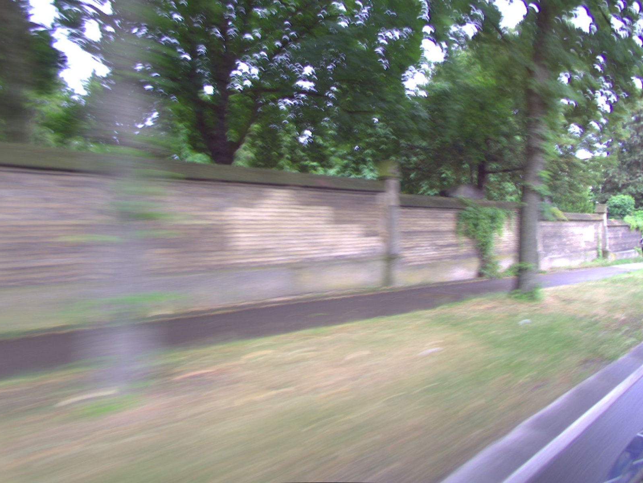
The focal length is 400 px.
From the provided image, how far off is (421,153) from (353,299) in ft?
33.7

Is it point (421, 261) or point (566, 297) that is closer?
point (566, 297)

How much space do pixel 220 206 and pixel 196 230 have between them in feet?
2.02

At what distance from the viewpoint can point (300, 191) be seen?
8546mm

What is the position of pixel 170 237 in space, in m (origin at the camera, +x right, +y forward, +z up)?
(-2.57, 6.85, 0.06)

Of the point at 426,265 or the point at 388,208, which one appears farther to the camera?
the point at 426,265

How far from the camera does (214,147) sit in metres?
14.5

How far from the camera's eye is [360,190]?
958 centimetres

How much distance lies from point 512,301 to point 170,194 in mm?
6551

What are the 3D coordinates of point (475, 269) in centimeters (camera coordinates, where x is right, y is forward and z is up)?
(500, 1290, -88)

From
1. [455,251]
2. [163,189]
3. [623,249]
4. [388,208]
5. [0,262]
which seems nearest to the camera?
[0,262]

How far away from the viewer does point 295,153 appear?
2134cm

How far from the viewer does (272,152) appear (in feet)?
73.0

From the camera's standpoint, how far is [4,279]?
5.46m

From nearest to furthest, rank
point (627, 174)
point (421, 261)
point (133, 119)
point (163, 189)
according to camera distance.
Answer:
point (133, 119)
point (163, 189)
point (421, 261)
point (627, 174)

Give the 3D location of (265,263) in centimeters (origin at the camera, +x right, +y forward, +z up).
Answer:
(-111, 799, -41)

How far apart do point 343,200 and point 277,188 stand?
72.0 inches

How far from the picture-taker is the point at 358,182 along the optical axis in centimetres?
965

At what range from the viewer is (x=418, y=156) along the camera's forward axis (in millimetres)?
16664

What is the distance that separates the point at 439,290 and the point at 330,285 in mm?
2907

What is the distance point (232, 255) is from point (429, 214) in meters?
6.21

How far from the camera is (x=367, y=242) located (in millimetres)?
9825

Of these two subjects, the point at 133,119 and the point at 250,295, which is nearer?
the point at 133,119
